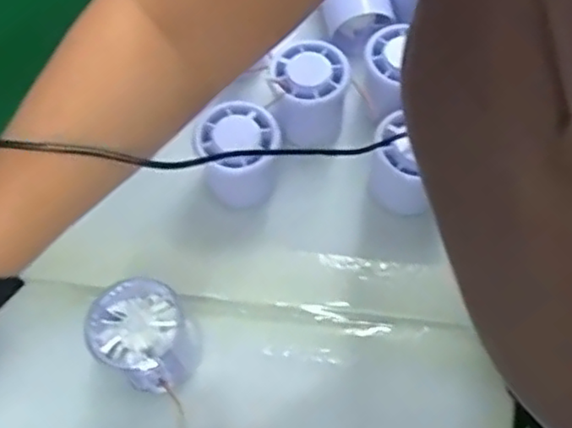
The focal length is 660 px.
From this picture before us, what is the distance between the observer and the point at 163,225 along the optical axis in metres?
0.451

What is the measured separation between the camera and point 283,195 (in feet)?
1.535

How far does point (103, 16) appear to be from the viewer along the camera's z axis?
0.930 ft

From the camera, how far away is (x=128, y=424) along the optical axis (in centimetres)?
41.9

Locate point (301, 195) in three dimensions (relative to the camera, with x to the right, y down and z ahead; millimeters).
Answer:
(11, -13, 469)

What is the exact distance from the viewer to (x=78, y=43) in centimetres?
29.3

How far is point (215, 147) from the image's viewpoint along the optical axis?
1.408 feet

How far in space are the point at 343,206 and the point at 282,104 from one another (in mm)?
85

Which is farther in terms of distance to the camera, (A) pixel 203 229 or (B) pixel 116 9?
(A) pixel 203 229

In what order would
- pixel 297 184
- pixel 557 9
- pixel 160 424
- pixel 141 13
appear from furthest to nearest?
pixel 297 184 > pixel 160 424 > pixel 141 13 > pixel 557 9

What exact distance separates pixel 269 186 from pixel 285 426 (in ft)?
0.534

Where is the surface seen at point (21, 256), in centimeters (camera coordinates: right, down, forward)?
(-13.1, 2.1, 32.7)

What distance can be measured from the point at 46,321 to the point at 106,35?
0.226 metres

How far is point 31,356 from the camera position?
16.89 inches

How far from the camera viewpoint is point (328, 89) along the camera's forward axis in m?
0.447

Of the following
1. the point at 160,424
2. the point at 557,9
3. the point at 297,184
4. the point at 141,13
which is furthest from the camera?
the point at 297,184

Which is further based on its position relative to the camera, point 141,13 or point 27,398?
point 27,398

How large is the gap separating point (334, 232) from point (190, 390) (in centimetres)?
14.4

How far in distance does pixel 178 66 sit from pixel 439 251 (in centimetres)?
24.0

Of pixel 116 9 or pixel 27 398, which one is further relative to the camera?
pixel 27 398

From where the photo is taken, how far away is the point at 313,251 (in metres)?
0.459

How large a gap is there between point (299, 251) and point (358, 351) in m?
0.079

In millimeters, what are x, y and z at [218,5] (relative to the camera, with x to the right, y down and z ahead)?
(-29, -88, 277)
